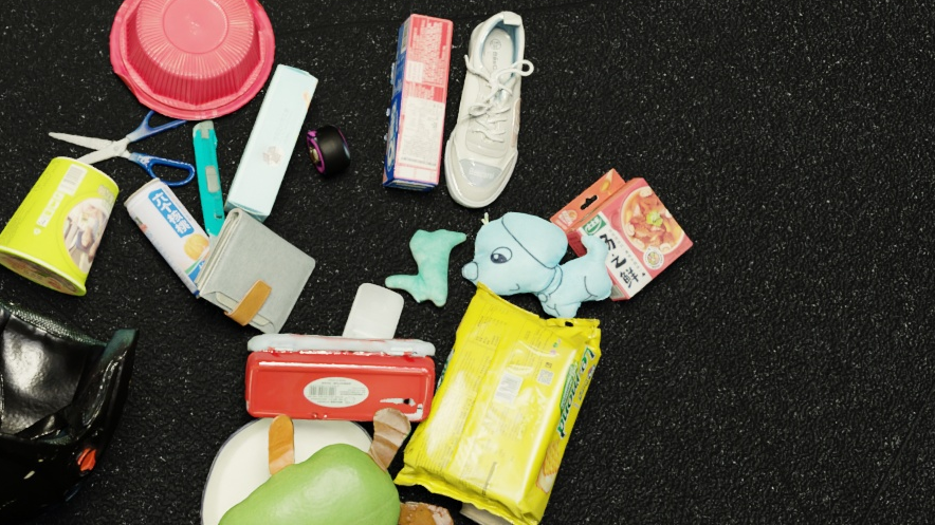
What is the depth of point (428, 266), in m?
1.121
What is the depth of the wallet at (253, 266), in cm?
106.4
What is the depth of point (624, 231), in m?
1.155
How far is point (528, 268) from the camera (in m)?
1.113
